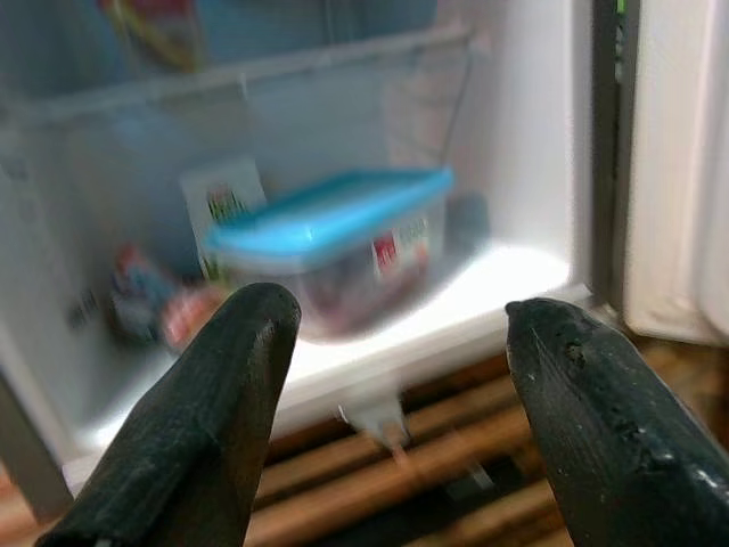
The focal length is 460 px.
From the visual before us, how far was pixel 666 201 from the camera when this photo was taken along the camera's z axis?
0.828ft

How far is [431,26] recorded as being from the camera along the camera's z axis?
40.1 cm

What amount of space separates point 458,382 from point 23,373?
25.7 centimetres

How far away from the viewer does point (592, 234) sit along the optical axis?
1.028ft

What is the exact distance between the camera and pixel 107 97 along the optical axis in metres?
0.309

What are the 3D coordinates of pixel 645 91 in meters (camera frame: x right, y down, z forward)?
(0.149, -0.094, 0.245)

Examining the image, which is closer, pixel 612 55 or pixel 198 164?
pixel 612 55

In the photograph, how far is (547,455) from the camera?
0.271ft

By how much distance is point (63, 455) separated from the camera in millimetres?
256

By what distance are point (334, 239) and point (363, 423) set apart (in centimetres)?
11.6

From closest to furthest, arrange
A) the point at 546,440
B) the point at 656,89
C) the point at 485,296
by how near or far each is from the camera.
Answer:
the point at 546,440
the point at 656,89
the point at 485,296

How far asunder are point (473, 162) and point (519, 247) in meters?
0.087

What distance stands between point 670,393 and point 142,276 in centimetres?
36.1

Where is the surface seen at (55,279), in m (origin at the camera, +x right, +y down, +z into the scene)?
(-0.207, 0.007, 0.307)

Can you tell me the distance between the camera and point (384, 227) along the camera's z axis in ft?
1.028

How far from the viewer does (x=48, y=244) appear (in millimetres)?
312

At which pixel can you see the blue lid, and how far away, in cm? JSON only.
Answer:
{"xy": [324, 245], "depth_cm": 27.8}
